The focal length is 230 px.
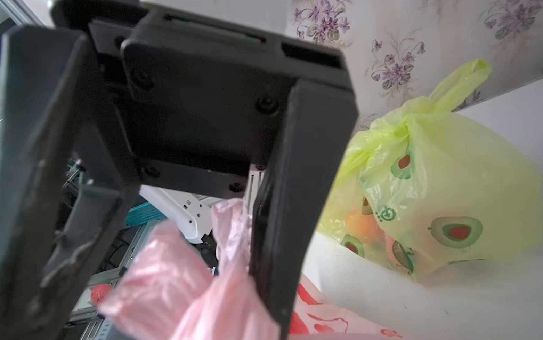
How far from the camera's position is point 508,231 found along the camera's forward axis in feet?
0.95

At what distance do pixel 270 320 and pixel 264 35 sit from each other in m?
0.08

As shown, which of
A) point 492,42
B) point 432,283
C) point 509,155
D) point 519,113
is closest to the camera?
point 509,155

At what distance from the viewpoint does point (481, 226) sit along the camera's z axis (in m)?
0.29

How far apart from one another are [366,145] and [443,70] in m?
0.41

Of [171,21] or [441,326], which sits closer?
[171,21]

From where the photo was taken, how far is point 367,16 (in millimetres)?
531

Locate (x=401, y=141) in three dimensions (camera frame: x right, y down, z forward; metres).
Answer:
(0.161, -0.032, 0.315)

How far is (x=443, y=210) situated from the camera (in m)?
0.29

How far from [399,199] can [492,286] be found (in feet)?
0.57

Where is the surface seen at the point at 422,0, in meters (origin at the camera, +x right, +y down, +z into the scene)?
(0.295, -0.312, 0.516)

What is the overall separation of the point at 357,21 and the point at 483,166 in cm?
38.8

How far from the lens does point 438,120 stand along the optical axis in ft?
1.01

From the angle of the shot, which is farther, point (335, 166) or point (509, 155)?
point (509, 155)

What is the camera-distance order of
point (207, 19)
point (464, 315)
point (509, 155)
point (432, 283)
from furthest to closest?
point (432, 283), point (464, 315), point (509, 155), point (207, 19)

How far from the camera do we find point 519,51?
0.57m

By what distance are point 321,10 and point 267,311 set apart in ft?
1.92

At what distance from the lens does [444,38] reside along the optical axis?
554 millimetres

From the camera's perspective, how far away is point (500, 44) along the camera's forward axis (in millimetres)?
561

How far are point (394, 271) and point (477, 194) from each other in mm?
172

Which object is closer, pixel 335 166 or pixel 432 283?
pixel 335 166

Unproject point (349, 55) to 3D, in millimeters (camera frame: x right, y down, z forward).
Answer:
(175, -244, 576)

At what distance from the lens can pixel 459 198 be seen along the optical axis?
283mm
